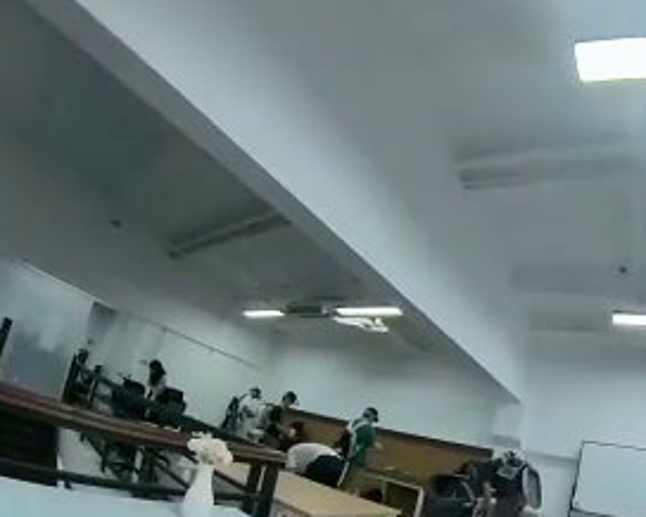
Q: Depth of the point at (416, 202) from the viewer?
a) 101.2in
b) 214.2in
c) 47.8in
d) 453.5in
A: a)
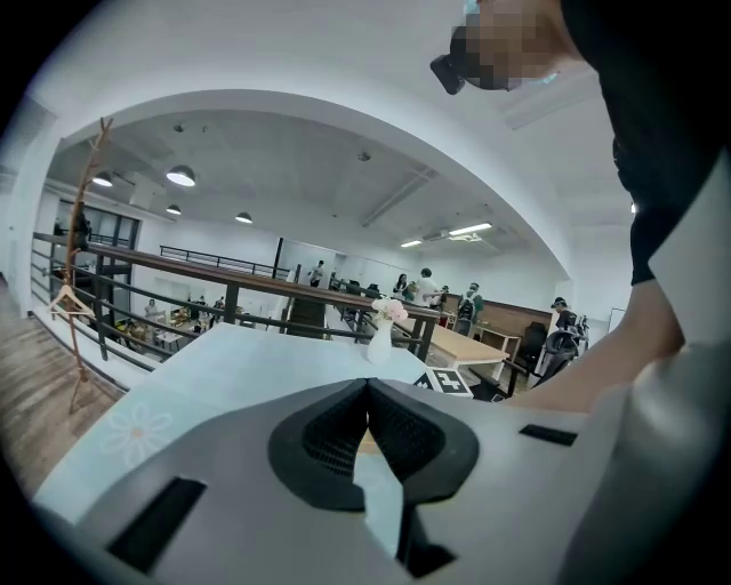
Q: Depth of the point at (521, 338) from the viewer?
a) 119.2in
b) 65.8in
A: a)
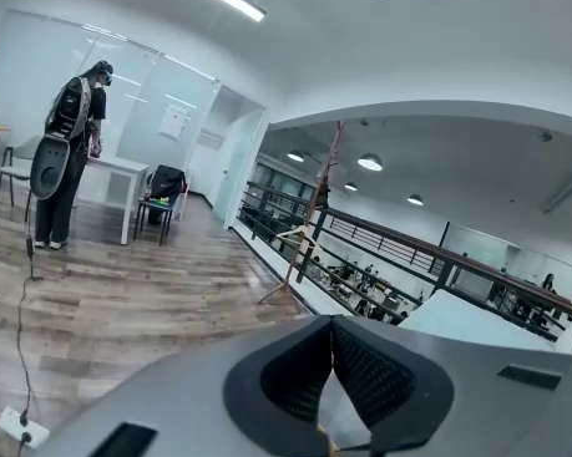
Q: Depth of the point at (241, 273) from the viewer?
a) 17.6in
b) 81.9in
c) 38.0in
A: b)
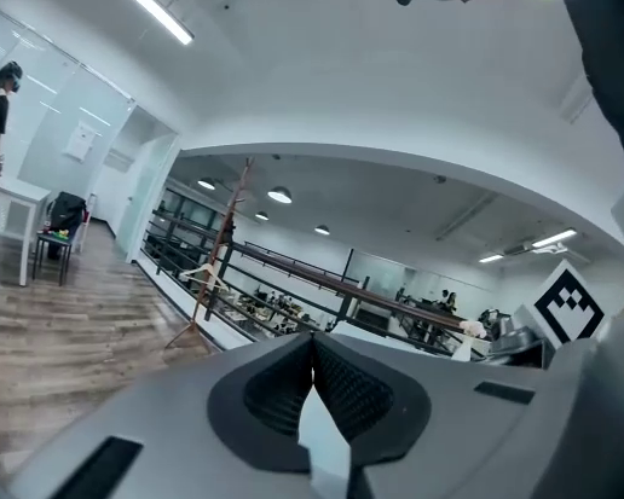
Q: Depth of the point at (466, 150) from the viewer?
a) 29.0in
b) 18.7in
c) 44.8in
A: c)
